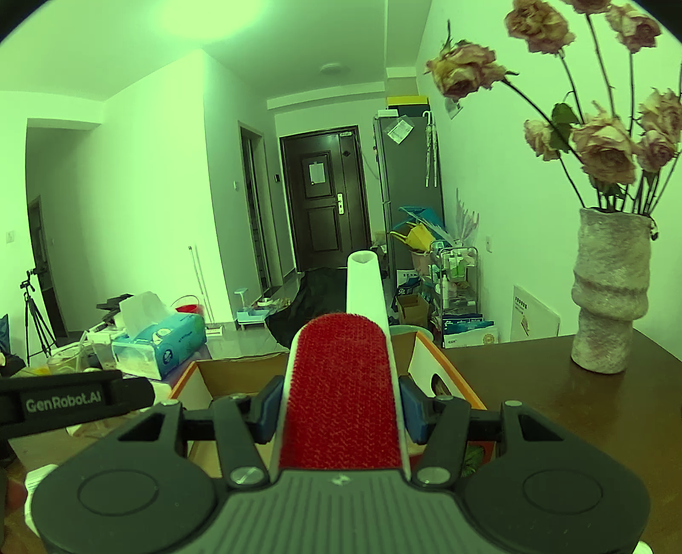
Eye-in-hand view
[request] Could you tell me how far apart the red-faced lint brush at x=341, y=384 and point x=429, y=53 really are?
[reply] About 3.04 m.
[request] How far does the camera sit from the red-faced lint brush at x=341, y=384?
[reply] The red-faced lint brush at x=341, y=384 sits about 0.12 m away.
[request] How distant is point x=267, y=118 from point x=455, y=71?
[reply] That's roughly 4.55 m.
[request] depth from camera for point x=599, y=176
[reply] Close to 0.21 m.
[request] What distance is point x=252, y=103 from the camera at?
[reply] 3.31 m.
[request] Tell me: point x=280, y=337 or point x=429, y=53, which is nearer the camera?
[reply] Going with point x=280, y=337.
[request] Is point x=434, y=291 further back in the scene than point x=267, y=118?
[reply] no
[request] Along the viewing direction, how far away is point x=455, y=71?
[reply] It's roughly 0.21 m from the lens.
